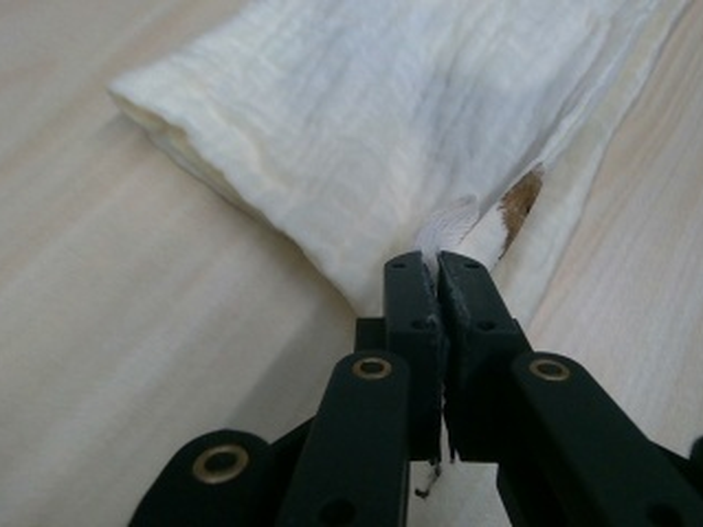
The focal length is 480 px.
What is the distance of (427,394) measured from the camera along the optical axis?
0.254 ft

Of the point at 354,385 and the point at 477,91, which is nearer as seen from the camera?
the point at 354,385

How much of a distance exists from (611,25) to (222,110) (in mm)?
155

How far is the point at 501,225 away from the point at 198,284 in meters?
0.087

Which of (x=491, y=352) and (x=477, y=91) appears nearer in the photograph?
(x=491, y=352)

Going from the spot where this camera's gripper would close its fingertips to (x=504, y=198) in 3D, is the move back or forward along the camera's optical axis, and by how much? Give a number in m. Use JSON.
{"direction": "forward", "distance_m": 0.028}

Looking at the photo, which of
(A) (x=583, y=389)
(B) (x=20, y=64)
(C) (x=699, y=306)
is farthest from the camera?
(B) (x=20, y=64)

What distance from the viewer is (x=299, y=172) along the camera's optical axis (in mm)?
134

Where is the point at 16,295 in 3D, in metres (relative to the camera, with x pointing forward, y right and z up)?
(0.132, -0.088, -0.008)

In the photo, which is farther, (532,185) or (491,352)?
(532,185)

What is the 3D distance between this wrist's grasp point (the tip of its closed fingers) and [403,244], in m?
0.019

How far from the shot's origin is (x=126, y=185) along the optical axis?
14.6 cm

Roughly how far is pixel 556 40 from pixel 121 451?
0.637 feet

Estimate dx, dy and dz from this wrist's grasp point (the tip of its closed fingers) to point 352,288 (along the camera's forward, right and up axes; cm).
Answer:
(1.0, -1.8, 0.1)

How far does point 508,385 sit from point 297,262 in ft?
0.251

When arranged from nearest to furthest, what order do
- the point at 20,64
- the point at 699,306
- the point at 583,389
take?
the point at 583,389
the point at 699,306
the point at 20,64

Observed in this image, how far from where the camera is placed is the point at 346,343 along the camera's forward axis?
0.424ft

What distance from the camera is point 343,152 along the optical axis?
14.1 cm

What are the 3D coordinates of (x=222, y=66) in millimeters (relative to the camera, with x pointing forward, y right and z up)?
(157, -41, 63)

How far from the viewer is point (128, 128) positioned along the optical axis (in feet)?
0.505

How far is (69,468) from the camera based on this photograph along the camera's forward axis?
0.383 feet

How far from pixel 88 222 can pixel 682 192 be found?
0.616 ft

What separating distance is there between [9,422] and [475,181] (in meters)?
0.136

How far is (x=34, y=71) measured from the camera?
0.527 feet

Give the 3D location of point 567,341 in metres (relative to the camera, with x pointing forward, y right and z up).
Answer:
(0.132, 0.062, -0.022)

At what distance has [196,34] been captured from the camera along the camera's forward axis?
17.1cm

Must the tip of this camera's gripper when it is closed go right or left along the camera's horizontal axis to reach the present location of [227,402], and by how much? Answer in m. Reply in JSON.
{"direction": "left", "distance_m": 0.050}
